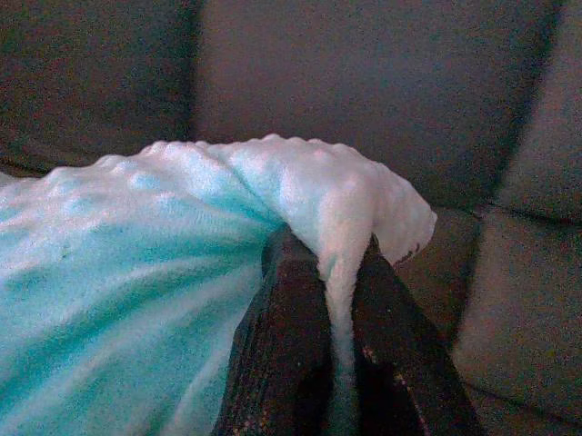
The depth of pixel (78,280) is 3 inches.
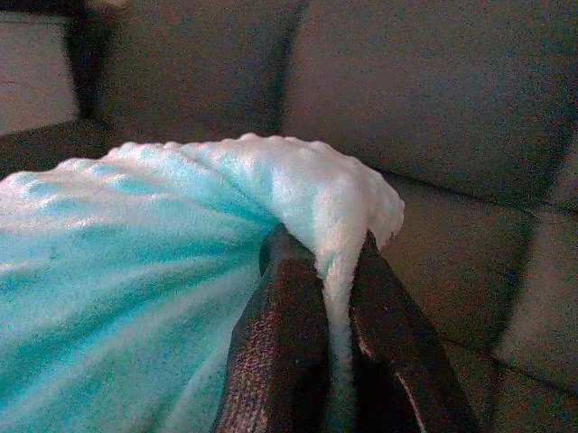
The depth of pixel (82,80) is 39 inches.
